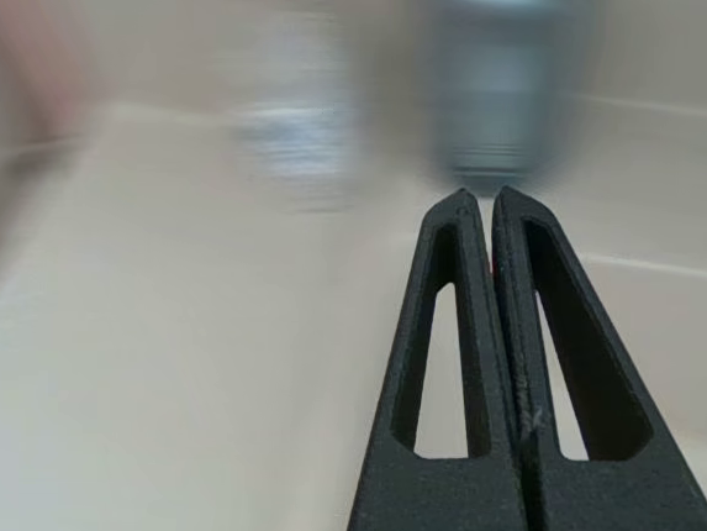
1. What's the camera depth reading for point column 394, row 78?
[A] 22.1 centimeters
[B] 10.4 centimeters
[C] 46.9 centimeters
C
2. Are the camera and point column 16, row 251 separated by more than 100 centimeters?
[A] Yes
[B] No
B
3. How far apart are point column 449, row 164 and point column 694, row 324 in real space, point to point?
[A] 7.6 centimeters
[B] 3.6 centimeters
[C] 1.7 centimeters
[D] 15.9 centimeters
D
4. In this picture, how far from the camera is point column 325, row 137?
[A] 45.7 centimeters
[B] 80.0 centimeters
[C] 139.9 centimeters
[D] 26.1 centimeters
A
